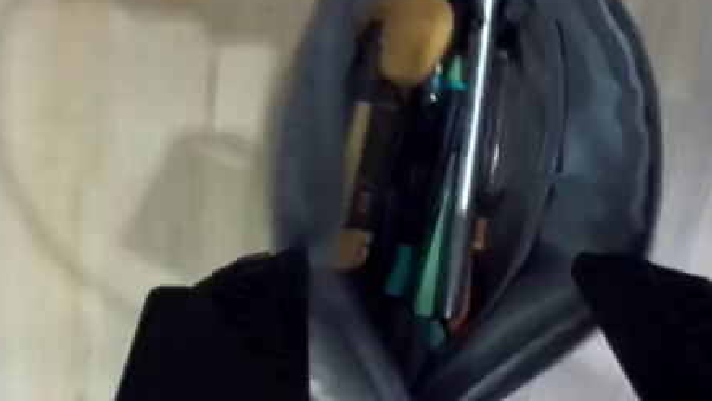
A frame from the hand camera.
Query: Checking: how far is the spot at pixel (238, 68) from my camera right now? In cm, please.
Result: 26.4 cm
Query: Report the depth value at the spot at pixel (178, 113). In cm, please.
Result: 26.4 cm
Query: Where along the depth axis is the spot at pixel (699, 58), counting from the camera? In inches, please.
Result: 11.5 in
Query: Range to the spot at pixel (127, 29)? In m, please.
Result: 0.253 m
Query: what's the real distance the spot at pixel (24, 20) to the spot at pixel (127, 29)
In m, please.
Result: 0.044 m
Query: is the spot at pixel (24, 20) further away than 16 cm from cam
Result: yes
